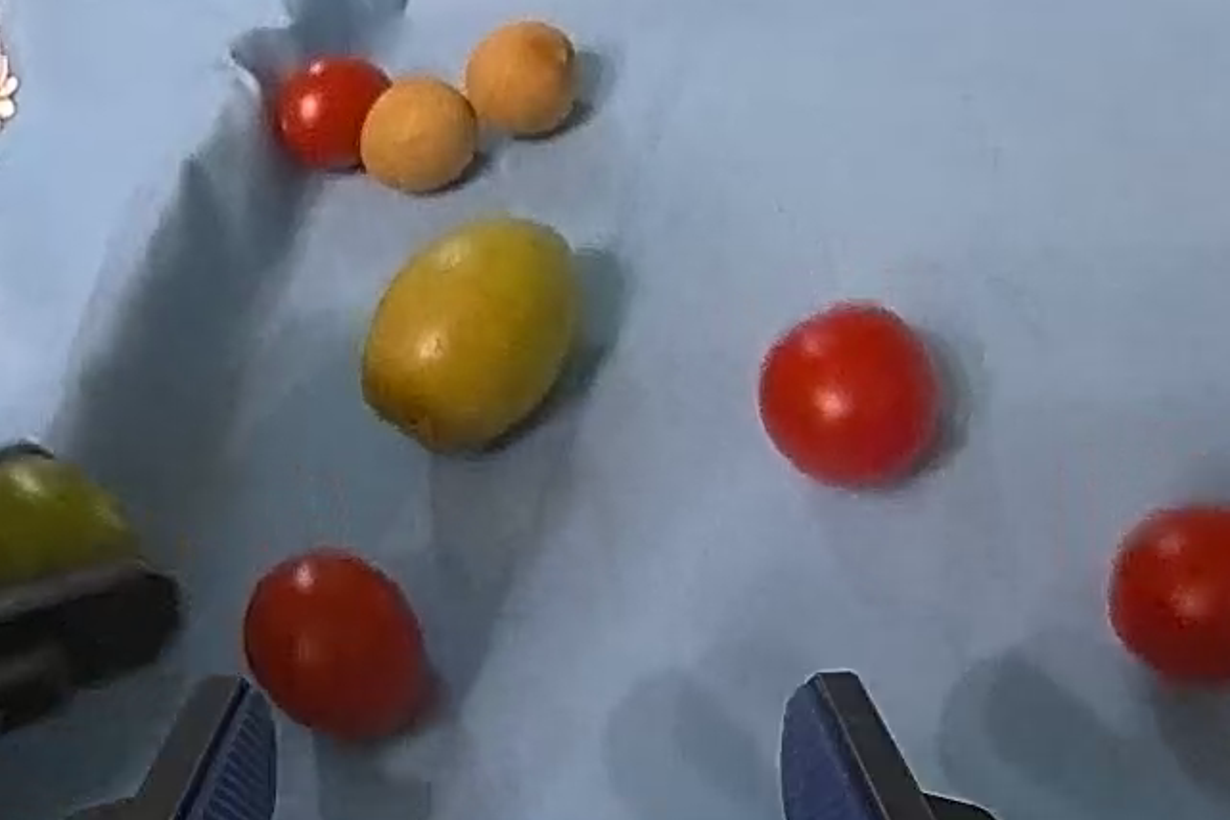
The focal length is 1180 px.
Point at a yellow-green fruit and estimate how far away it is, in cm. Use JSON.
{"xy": [474, 330], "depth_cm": 20.4}
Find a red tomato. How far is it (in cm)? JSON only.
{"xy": [1209, 589], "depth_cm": 13.6}
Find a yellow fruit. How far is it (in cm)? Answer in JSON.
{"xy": [422, 138], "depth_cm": 25.7}
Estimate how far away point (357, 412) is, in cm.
23.9
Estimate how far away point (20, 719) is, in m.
0.148
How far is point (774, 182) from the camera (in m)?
0.233
